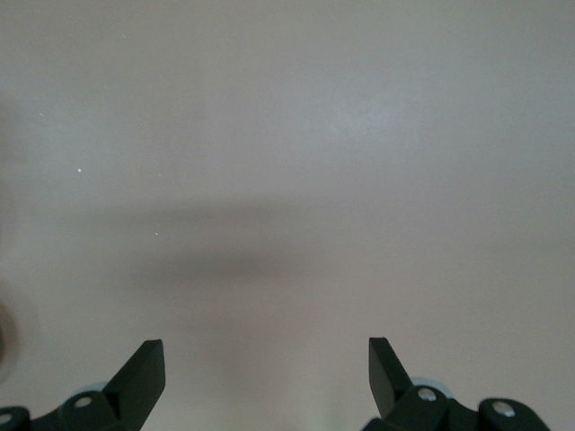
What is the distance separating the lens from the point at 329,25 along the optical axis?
509 mm

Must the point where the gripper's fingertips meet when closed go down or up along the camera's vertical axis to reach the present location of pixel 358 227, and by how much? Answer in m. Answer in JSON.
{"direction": "up", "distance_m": 0.042}

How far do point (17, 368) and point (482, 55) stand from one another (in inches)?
37.22

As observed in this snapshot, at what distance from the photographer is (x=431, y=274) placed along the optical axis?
57.7 centimetres

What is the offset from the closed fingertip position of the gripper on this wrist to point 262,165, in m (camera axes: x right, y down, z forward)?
(-0.032, -0.141, 0.386)

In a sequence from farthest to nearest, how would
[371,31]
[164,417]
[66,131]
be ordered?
[164,417], [66,131], [371,31]

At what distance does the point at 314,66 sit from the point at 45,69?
0.414m

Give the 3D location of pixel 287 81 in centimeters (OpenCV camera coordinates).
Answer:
(-0.4, -20.5, 52.5)

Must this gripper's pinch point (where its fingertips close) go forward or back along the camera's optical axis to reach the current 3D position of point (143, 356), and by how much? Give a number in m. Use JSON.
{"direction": "back", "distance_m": 0.032}

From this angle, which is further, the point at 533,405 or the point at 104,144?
the point at 533,405

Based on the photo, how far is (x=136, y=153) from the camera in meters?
0.551

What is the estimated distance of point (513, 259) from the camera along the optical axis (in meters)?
0.568

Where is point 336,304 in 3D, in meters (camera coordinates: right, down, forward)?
(0.079, 0.150, 0.591)

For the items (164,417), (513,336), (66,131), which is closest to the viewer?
(66,131)

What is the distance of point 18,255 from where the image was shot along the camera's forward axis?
1.928ft

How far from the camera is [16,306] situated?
60.5cm

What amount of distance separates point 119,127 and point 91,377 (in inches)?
17.78

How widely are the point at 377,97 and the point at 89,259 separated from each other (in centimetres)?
54.2

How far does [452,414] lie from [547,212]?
1.925ft

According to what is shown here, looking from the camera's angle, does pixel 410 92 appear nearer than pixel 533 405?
Yes

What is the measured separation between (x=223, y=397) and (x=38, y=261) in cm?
40.1

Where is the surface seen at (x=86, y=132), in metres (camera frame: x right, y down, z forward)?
(-0.322, -0.134, 0.546)

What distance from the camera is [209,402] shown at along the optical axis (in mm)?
633

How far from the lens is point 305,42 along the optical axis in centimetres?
51.4

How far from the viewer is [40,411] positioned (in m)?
0.643

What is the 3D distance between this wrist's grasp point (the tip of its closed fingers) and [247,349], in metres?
0.484
